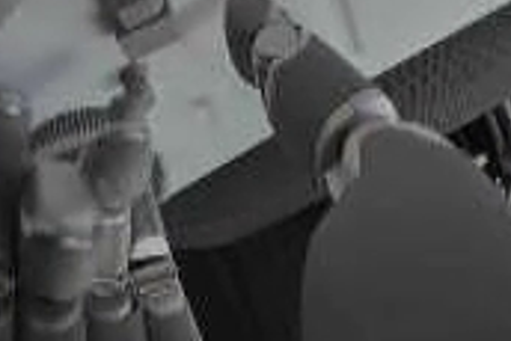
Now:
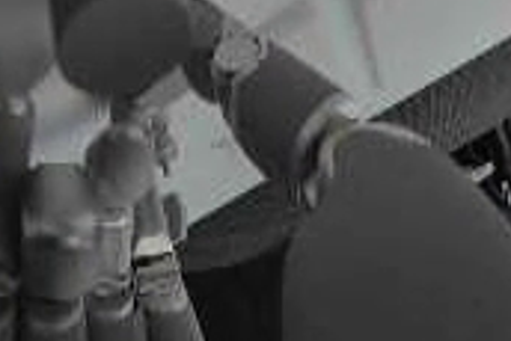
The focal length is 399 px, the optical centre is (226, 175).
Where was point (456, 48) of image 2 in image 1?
[437, 17]
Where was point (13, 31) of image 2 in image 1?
out of view
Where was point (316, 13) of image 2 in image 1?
out of view
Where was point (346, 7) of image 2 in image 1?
out of view
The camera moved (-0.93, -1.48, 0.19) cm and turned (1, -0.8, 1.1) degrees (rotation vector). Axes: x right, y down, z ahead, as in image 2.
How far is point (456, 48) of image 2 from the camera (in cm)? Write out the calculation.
Same point in image 1: (437, 17)
Lens distortion: too large to triangulate
Depth by eye ~ 22.2 cm
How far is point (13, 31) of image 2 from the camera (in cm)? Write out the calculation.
Same point in image 1: out of view, so can't triangulate
Depth by eye ~ 9.7 cm
